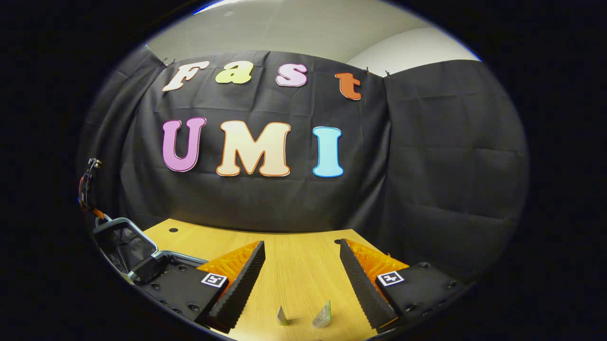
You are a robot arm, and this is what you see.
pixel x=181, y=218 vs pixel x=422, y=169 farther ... Pixel x=422, y=169.
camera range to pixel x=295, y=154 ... 74 cm.
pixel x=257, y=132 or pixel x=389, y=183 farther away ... Pixel x=389, y=183.
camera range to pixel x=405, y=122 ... 79 cm.
